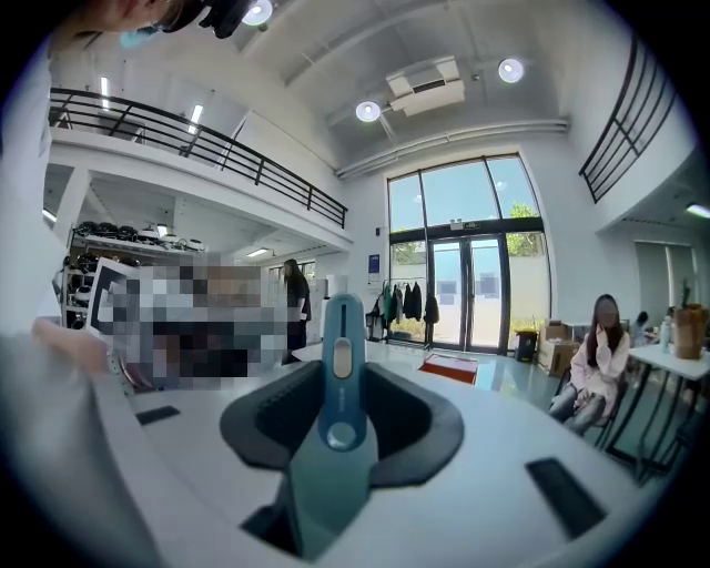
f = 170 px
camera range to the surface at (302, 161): 3.366 meters
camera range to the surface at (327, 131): 3.654 meters
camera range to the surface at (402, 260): 3.879 meters
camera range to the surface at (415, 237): 3.668 meters
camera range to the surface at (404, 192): 3.925 meters
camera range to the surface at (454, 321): 3.116 meters
